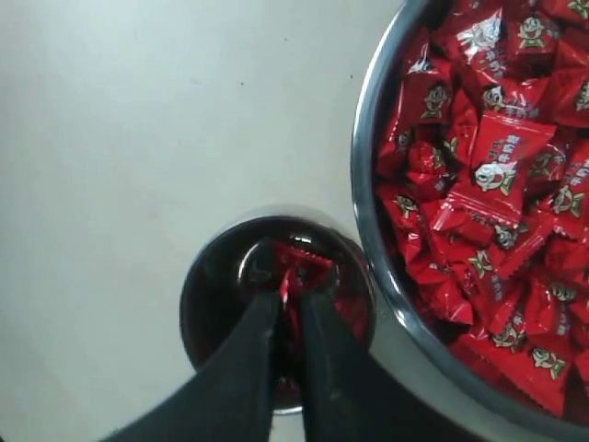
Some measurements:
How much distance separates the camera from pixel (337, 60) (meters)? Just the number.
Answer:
0.235
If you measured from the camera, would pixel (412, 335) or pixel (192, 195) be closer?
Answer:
pixel (412, 335)
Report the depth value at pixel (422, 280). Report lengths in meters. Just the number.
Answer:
0.205
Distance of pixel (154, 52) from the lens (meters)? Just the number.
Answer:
0.241
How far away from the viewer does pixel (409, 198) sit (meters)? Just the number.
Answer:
0.212
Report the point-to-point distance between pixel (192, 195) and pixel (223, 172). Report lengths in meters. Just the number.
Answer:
0.020
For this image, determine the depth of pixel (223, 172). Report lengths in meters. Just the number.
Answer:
0.237
